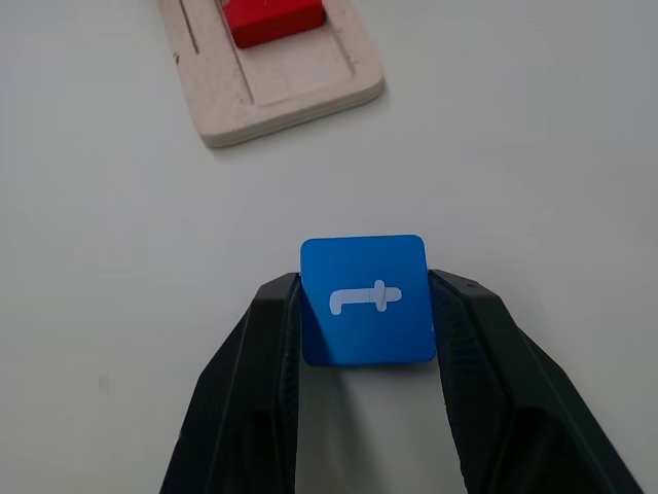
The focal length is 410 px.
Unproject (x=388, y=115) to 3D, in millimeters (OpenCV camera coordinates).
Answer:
(21, -44, 136)

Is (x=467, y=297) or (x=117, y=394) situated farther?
(x=117, y=394)

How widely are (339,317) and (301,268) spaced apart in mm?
15

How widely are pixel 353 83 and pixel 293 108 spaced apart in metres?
0.021

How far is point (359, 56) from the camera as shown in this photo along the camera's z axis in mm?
134

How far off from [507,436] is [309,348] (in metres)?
0.044

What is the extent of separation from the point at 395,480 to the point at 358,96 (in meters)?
0.112

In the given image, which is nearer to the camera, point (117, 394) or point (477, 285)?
point (477, 285)

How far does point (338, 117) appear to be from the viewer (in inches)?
5.30

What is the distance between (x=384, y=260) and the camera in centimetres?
9.8

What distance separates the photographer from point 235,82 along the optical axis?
0.131 metres

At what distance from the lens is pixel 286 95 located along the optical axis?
0.428 feet

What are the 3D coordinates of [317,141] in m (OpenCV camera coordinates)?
(-0.002, -0.034, 0.132)

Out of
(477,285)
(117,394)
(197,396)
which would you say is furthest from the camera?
(117,394)

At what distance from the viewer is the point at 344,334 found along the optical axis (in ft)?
0.305

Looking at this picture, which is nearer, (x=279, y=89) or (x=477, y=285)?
(x=477, y=285)

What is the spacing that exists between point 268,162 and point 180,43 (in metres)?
0.051

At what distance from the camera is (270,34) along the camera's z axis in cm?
13.6

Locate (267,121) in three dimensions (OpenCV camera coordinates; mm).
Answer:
(-18, -39, 127)

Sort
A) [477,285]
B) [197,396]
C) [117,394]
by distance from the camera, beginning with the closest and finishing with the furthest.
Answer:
[197,396], [477,285], [117,394]

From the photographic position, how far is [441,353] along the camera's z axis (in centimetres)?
8.8

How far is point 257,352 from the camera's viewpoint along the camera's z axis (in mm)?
67

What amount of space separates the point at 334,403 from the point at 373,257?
0.041 meters
